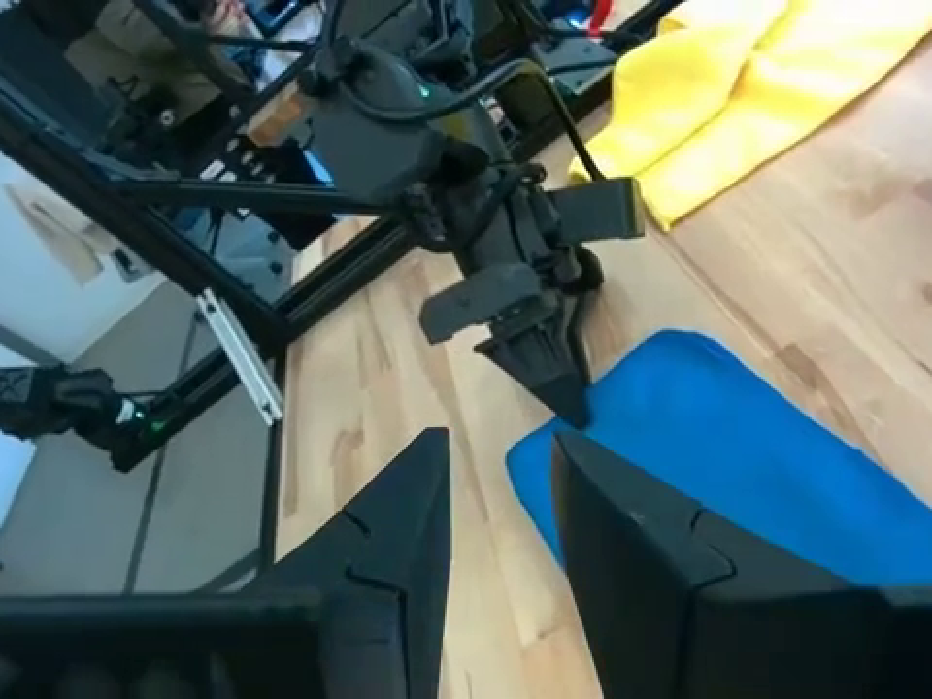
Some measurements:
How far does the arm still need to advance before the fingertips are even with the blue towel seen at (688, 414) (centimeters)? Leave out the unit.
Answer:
21.0
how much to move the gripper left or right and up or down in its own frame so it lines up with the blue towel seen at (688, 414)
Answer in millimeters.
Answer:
114 right, then 97 down
